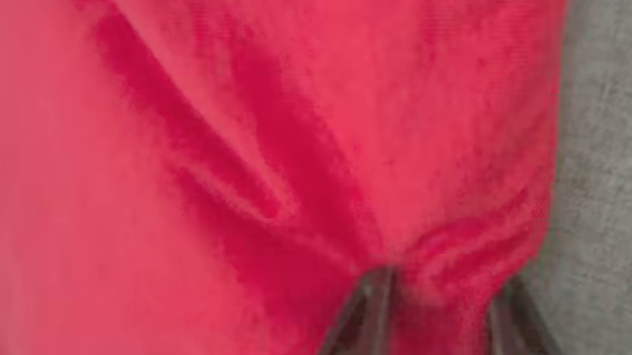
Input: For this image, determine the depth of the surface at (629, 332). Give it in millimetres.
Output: 75mm
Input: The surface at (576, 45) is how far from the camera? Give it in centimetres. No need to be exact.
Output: 8cm
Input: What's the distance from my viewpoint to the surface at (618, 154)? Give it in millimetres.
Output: 75mm
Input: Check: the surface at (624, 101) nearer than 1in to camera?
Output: No
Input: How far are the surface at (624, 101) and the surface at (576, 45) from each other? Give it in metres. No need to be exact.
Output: 0.01m
